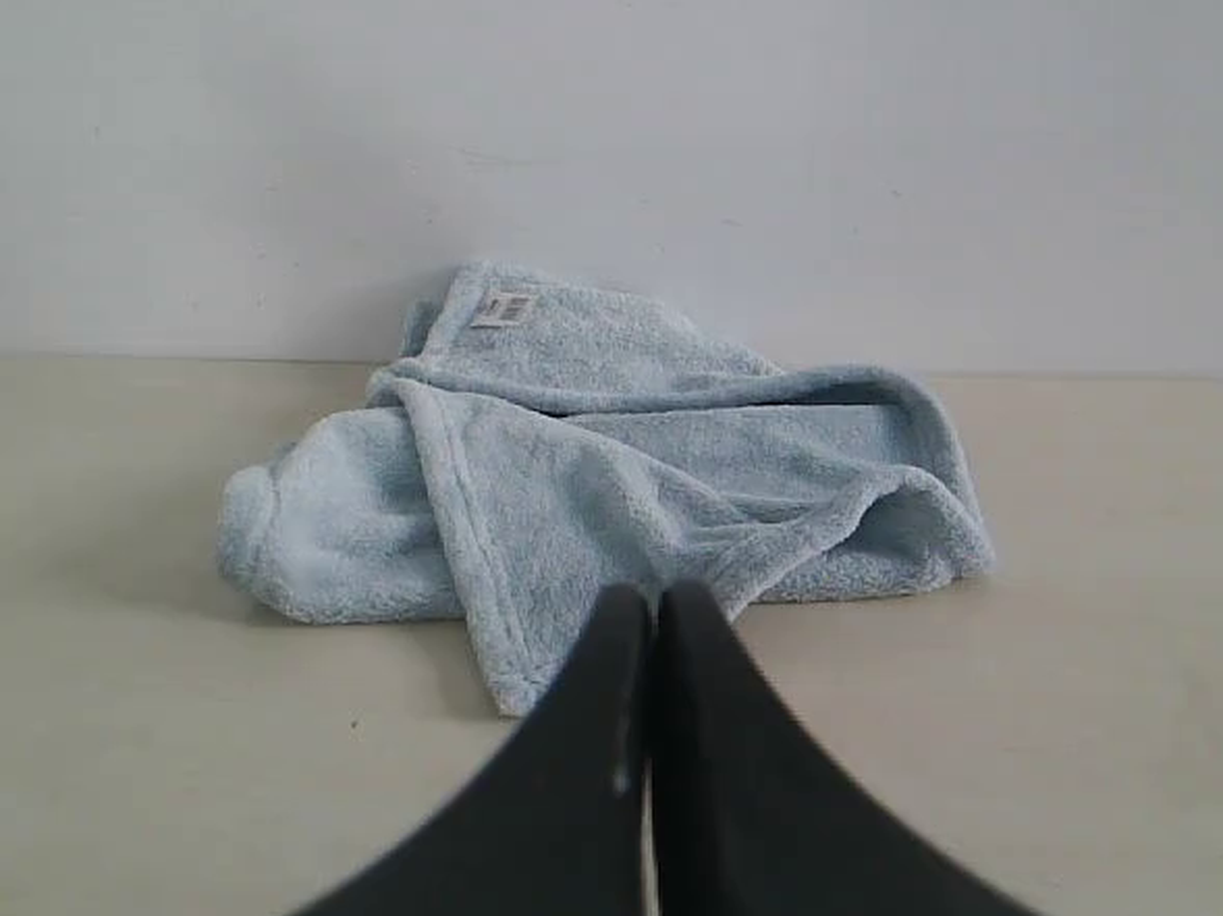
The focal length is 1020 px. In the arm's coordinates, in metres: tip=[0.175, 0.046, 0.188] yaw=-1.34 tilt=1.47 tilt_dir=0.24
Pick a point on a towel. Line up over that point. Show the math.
Towel: pixel (626, 468)
Where the gripper would land: below the picture
Offset right in the picture ≈ -0.029 m
Offset up in the picture ≈ 0.346 m
Picture right, in the arm's axes = (cos(yaw), sin(yaw)) = (cos(-1.34), sin(-1.34)) = (0.229, -0.973)
Picture up, in the arm's axes = (-sin(yaw), cos(yaw)) = (0.973, 0.229)
Move = offset right · picture right + offset up · picture up = -0.029 · (0.229, -0.973) + 0.346 · (0.973, 0.229) = (0.330, 0.107) m
Goal = tip + move = (0.175, 0.046) + (0.330, 0.107) = (0.505, 0.153) m
Distance to move = √(0.330² + 0.107²) = 0.347 m
Lined up before moving (within 0.02 m)? 0.347 ≥ 0.02, so no
